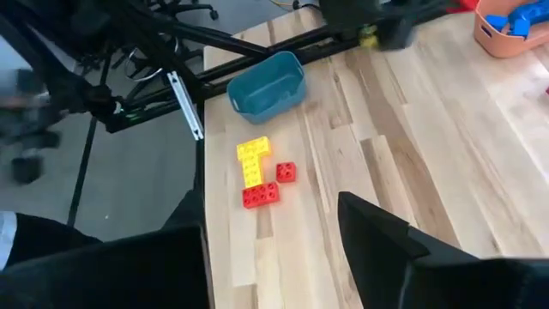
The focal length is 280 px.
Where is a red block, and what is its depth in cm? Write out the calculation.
Location: (262, 194)
Endpoints: (243, 200), (278, 190)
Span in the image = sqrt((278 - 243)**2 + (200 - 190)**2) = 36 px
True span ~ 6.7 cm
Depth = focal length * true span / span in the image = 280 * 6.7 / 36 = 52.1 cm
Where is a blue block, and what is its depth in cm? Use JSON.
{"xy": [496, 21], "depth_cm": 47.8}
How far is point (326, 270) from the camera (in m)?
0.427
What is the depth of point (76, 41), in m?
2.602
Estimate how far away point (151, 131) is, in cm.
197.6
